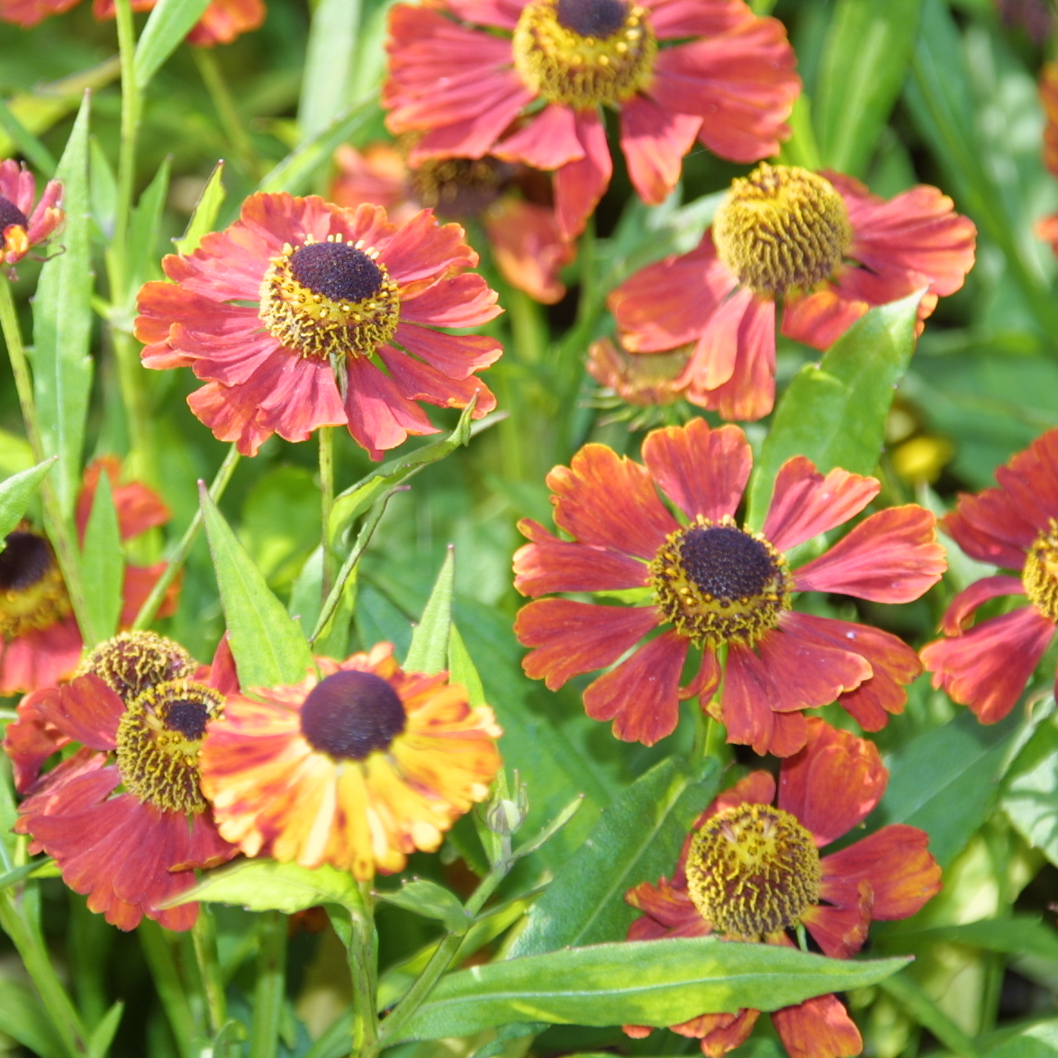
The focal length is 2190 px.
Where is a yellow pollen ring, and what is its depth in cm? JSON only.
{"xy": [753, 871], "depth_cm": 31.9}
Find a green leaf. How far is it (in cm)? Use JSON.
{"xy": [636, 984], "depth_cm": 29.8}
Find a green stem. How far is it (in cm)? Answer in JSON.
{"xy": [327, 507], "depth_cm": 30.9}
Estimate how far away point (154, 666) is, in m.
0.321
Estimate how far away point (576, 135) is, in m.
0.395
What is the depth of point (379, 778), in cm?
27.0
